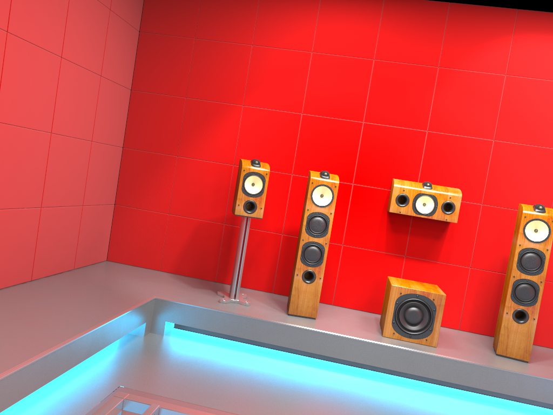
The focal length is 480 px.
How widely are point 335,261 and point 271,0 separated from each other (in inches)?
86.1

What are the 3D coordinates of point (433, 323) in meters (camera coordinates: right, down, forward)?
(1.05, 0.77, 3.19)

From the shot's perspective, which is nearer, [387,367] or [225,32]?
[387,367]

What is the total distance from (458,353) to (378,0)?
2.70m

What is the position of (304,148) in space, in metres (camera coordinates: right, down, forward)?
(0.23, -0.48, 3.91)

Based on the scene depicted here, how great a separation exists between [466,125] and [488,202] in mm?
624

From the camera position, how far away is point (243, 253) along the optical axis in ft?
11.5

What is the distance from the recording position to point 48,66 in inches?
120

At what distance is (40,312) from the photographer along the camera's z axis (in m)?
2.65

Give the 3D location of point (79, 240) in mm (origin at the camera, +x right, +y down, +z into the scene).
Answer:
(-1531, 258, 3724)

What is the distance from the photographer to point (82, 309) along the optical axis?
110 inches

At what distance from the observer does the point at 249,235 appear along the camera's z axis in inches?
157

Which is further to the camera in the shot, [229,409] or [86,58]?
[86,58]

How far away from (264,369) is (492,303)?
6.26 feet

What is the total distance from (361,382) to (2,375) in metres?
2.04

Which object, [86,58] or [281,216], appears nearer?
[86,58]

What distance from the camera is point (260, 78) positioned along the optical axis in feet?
12.9

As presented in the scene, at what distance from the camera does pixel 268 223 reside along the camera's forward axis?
397 cm

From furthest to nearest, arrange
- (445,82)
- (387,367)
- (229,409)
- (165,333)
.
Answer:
1. (445,82)
2. (165,333)
3. (387,367)
4. (229,409)

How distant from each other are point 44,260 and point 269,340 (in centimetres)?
166

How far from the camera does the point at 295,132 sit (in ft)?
12.8

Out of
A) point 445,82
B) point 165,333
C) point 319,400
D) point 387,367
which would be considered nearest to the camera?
point 319,400

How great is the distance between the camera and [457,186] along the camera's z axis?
373cm
